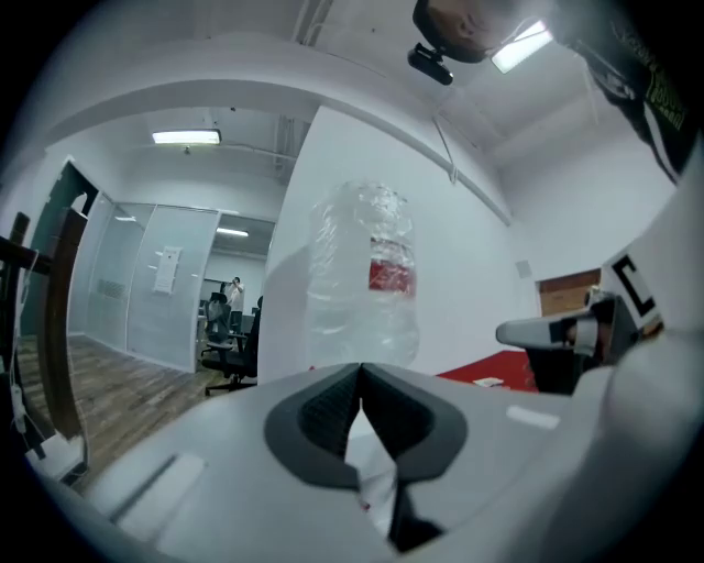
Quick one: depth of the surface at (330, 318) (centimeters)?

27.8 centimeters

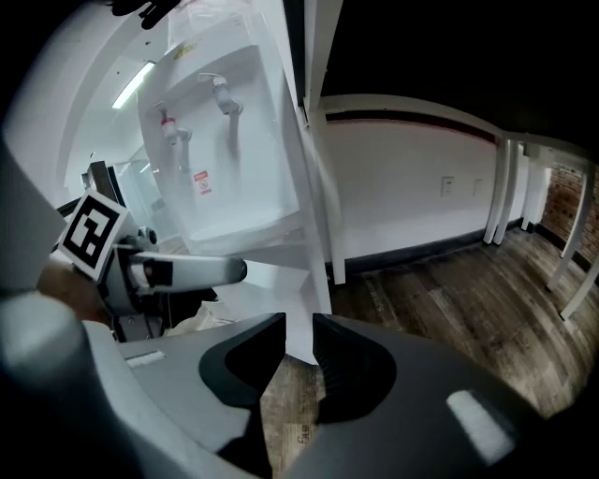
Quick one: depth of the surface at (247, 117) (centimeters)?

17.9 centimeters

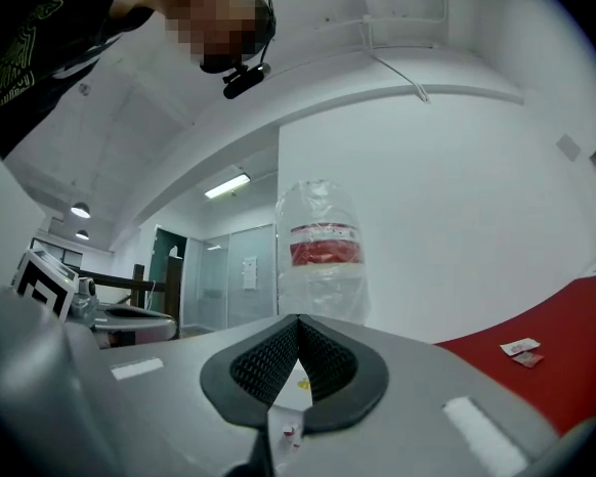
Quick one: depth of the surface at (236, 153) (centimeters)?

120.7 centimeters

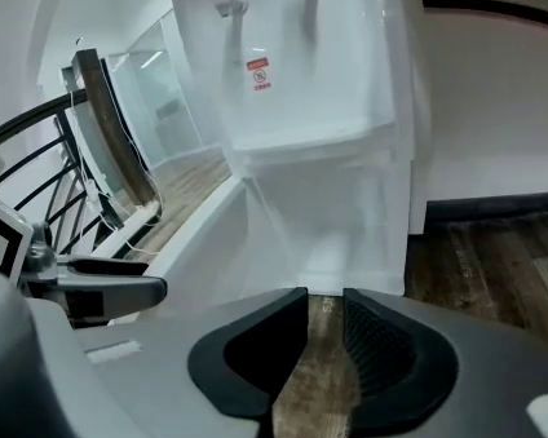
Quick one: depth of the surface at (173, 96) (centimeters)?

277.9 centimeters

